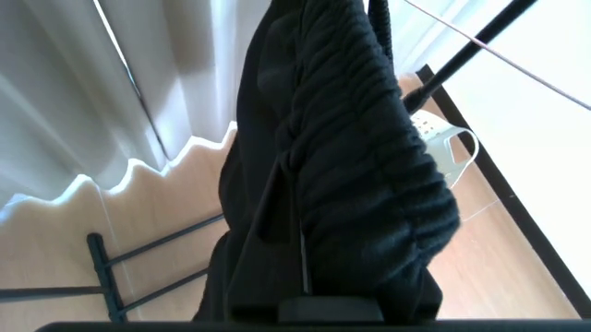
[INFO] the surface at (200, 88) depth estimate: 947 millimetres
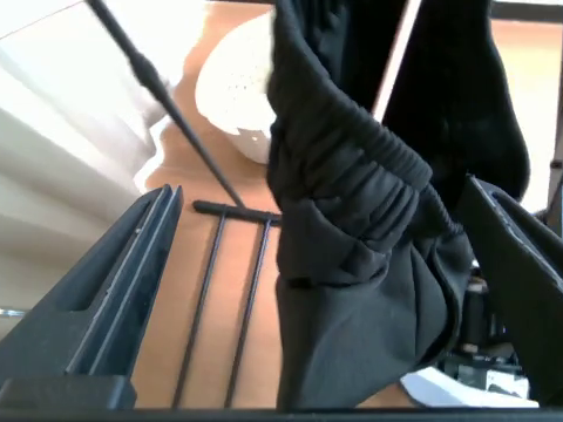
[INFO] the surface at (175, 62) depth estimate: 1604 millimetres
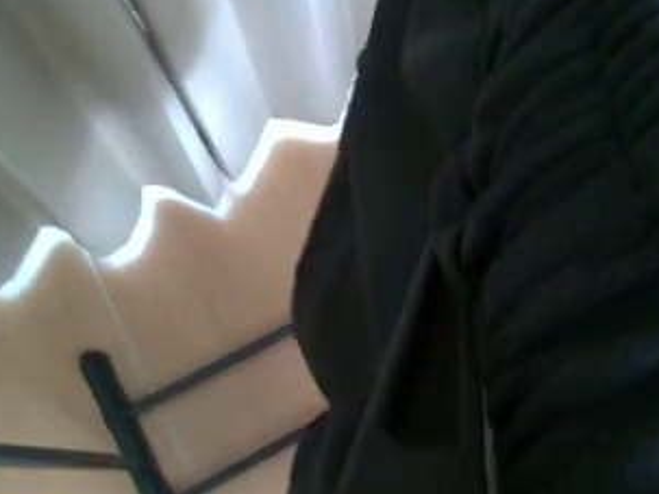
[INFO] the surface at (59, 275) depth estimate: 1350 millimetres
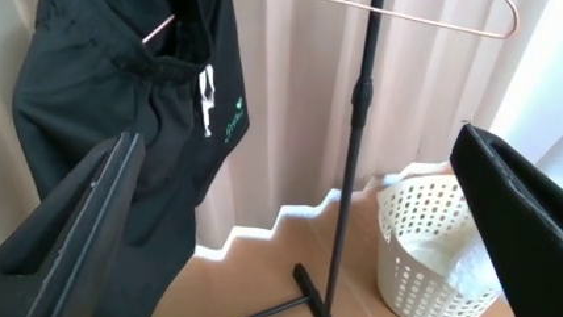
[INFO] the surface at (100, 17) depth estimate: 439 millimetres
